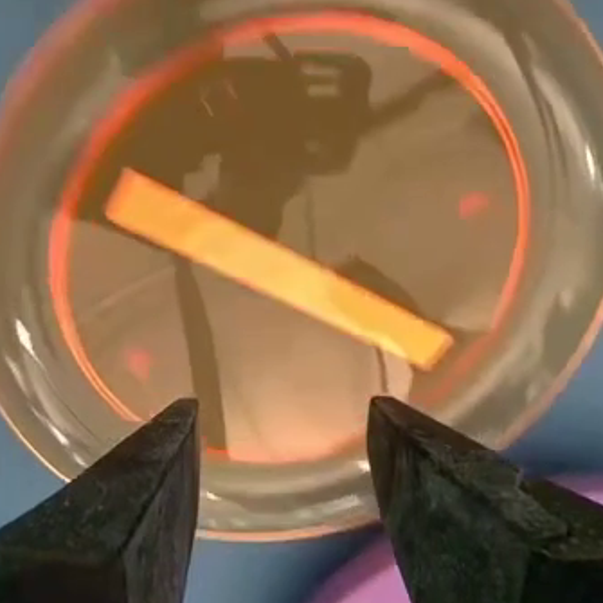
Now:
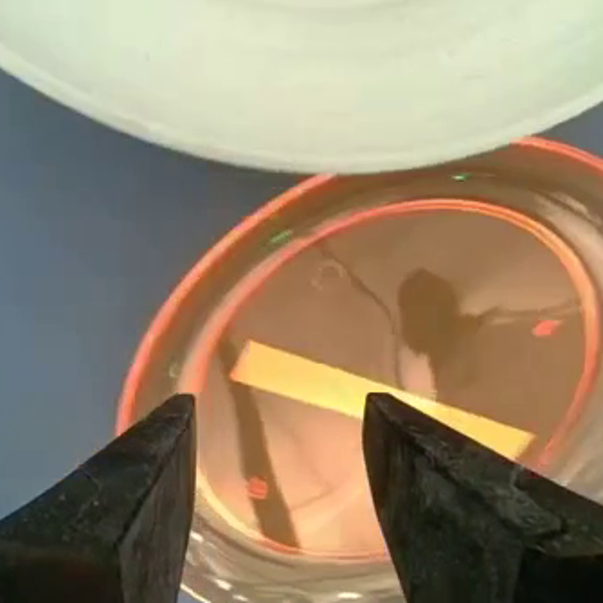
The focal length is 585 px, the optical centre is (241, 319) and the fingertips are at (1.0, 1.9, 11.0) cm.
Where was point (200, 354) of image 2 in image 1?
[66, 180]
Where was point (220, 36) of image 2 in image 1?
out of view
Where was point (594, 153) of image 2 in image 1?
out of view
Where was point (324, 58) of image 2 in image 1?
out of view
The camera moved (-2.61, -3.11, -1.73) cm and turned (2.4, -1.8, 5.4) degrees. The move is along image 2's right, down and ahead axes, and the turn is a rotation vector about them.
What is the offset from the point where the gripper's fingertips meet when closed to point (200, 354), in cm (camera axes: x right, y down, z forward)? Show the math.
Same point in image 1: (66, 180)
Lens distortion: small
Without the rotation = (66, 180) rotated by (-2.4, 1.8, -5.4) degrees = (76, 223)
Disparity in y = 223 − 354 = -131 px
Pixels from centre = 223 − 319 = -96 px
Depth = (focal length × move down − pixels from centre × move ahead) ÷ disparity = (585 × (-3.11) − (-96) × (-1.73)) ÷ (-131) = (-1819.35 − 166.08) ÷ (-131) = -1985.43 ÷ (-131) = 15.2 cm
Right of the camera = (x − centre x) × depth ÷ focal length = (200 − 241) × 15.2 ÷ 585 = -1.1 cm
Down from the camera = (y − centre y) × depth ÷ focal length = (354 − 319) × 15.2 ÷ 585 = 0.9 cm
From the fingertips = (right, down, depth) − fingertips = (-1.1, 0.9, 15.2) − (1.0, 1.9, 11.0) = (-2.1, -1.0, 4.2) cm
Between the fingers? no
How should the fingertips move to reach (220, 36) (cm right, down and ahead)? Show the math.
Same point in image 1: out of view, so can't triangulate
Depth ≈ 10.6 cm
Right of the camera = (x − centre x) × depth ÷ focal length = (220 − 241) × 10.6 ÷ 585 = -0.4 cm
Down from the camera = (y − centre y) × depth ÷ focal length = (36 − 319) × 10.6 ÷ 585 = -5.1 cm
From the fingertips = (right, down, depth) − fingertips = (-0.4, -5.1, 10.6) − (1.0, 1.9, 11.0) = (-1.4, -7.0, -0.4) cm
Between the fingers? no
